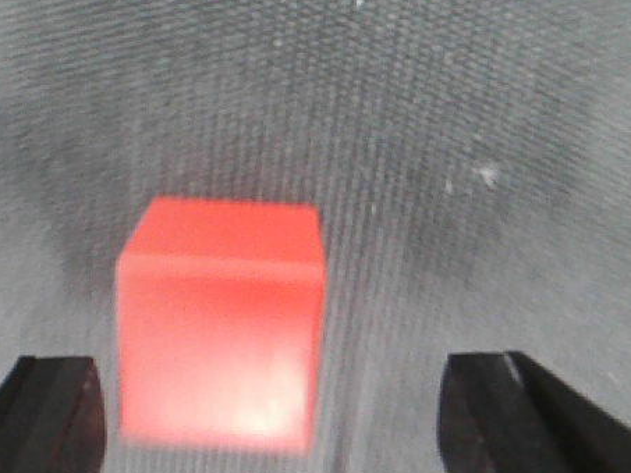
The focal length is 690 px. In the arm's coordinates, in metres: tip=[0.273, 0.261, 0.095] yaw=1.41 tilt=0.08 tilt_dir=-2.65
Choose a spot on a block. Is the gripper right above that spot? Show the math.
Block: at (219, 327)
Where the gripper would land: (263, 385)
Offset right in the picture ≈ -0.008 m
Offset up in the picture ≈ 0.017 m
Picture right, in the arm's axes = (cos(yaw), sin(yaw)) = (cos(1.41), sin(1.41)) = (0.160, 0.987)
Picture up, in the arm's axes = (-sin(yaw), cos(yaw)) = (-0.987, 0.160)
Move = offset right * picture right + offset up * picture up = -0.008 * (0.160, 0.987) + 0.017 * (-0.987, 0.160) = (-0.018, -0.005) m
Goal = tip + move = (0.273, 0.261) + (-0.018, -0.005) = (0.255, 0.256) m
Distance to move = sqrt((-0.018)^2 + (-0.005)^2) = 0.019 m
Lined up (within 0.02 m)? 0.019 < 0.02, so yes
